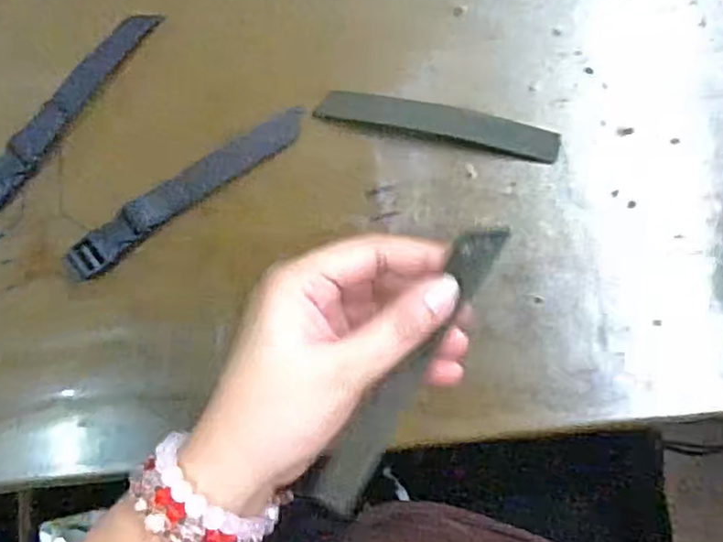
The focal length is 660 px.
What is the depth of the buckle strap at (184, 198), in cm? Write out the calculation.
Edge pixels: (70, 270), (304, 109)
Actual size ≈ 15.6 cm
Apparent size = sqrt((304 - 70)^2 + (270 - 109)^2) = 284 px
Distance = focal length * actual size / apparent size = 660 * 15.6 / 284 = 36.3 cm
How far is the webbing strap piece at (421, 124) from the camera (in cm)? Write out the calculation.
Edge pixels: (322, 100), (560, 147)
Actual size ≈ 13.2 cm
Apparent size = sqrt((560 - 322)^2 + (147 - 100)^2) = 243 px
Distance = focal length * actual size / apparent size = 660 * 13.2 / 243 = 35.9 cm
